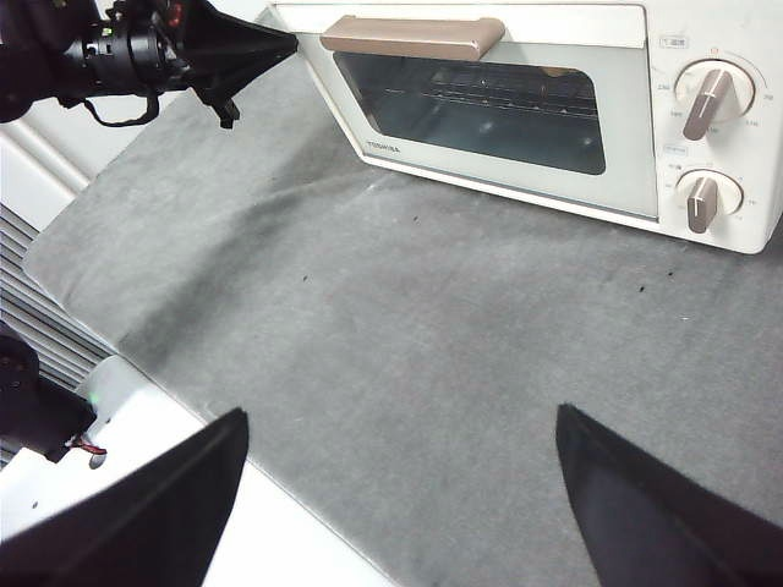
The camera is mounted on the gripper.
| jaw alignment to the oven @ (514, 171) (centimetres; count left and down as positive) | (-8.9, -0.3) |
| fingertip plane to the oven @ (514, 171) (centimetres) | 33.4 |
